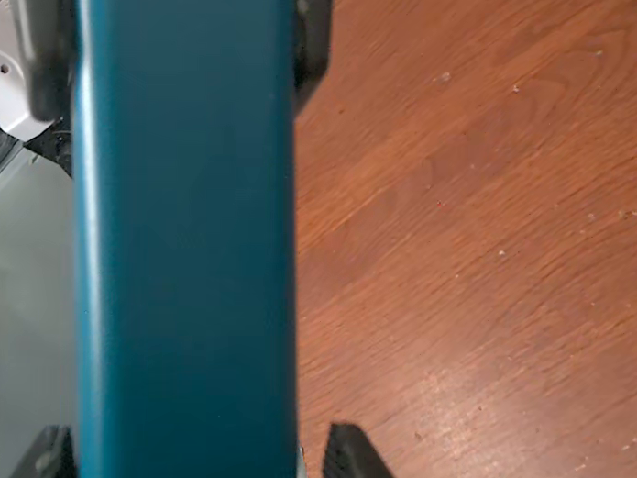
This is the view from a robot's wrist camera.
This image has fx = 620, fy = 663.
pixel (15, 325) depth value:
64.8 cm
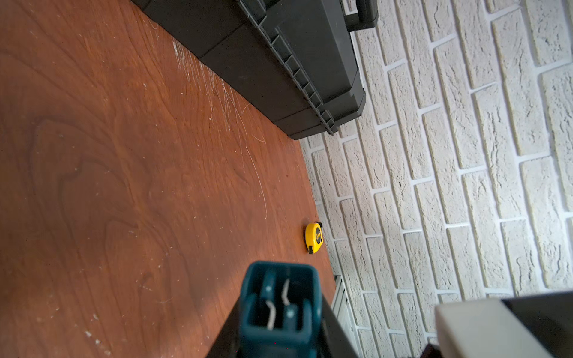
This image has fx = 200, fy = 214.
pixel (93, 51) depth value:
17.2 cm
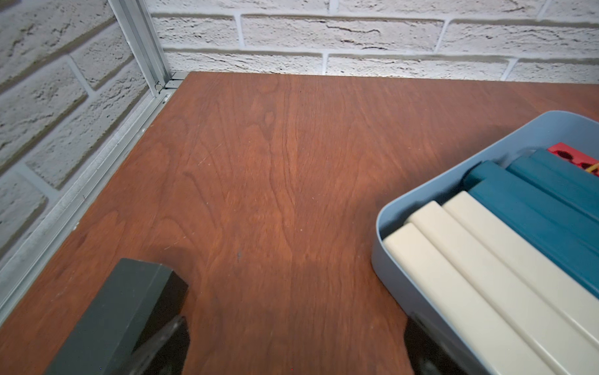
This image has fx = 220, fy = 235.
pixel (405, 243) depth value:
14.1 cm
